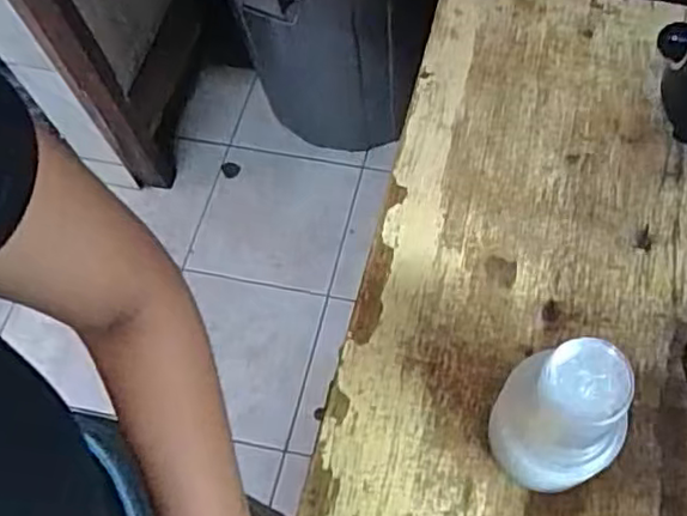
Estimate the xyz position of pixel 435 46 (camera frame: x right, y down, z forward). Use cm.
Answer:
(9.8, -22.6, 78.6)

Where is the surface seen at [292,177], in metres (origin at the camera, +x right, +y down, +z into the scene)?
(-0.103, -0.167, 1.572)

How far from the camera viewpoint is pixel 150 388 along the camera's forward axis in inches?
16.42

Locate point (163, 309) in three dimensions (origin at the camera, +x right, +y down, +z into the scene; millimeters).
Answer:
(-95, 27, 418)

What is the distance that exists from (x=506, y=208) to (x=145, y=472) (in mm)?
408

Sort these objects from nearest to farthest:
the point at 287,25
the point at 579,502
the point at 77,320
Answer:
the point at 77,320 < the point at 579,502 < the point at 287,25

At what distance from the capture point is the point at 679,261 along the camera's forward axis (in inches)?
25.99

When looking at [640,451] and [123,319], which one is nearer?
[123,319]

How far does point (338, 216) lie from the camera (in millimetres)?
1533

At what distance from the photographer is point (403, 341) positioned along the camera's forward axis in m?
0.656

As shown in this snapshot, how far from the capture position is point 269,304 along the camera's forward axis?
1.467 meters

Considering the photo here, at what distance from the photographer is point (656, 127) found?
72.7cm

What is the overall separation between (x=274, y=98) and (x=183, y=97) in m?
0.195

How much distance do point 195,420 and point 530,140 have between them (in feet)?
1.464

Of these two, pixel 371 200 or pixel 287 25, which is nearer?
pixel 287 25

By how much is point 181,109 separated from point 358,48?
53.1 cm

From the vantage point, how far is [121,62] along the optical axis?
4.537 ft

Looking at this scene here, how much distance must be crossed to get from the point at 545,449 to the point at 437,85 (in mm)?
392

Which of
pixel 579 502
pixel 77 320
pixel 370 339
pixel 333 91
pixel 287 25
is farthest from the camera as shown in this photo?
pixel 333 91

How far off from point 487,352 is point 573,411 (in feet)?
0.605

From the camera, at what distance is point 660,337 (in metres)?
0.634

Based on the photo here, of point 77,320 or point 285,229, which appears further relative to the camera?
point 285,229

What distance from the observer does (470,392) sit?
633mm
